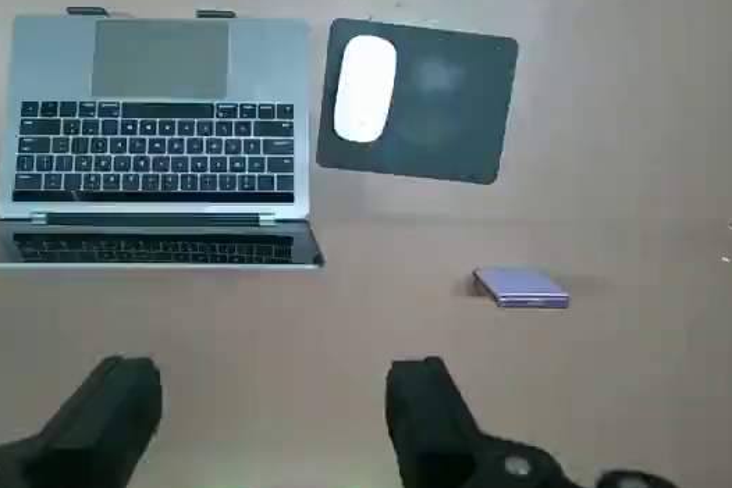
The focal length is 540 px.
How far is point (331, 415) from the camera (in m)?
0.669
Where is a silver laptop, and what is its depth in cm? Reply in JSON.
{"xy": [160, 134], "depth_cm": 53.7}
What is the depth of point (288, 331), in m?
0.648
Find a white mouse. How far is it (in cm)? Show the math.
Pixel: (363, 93)
Opposite edges: (356, 140), (374, 36)
Apparent size = sqrt((374 - 356)^2 + (140 - 36)^2) = 106 px
Actual size: about 11.1 cm
Distance = focal length * actual size / apparent size = 540 * 11.1 / 106 = 56.5 cm
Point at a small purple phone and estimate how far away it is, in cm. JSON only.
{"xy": [523, 287], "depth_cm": 57.1}
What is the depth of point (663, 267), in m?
0.639
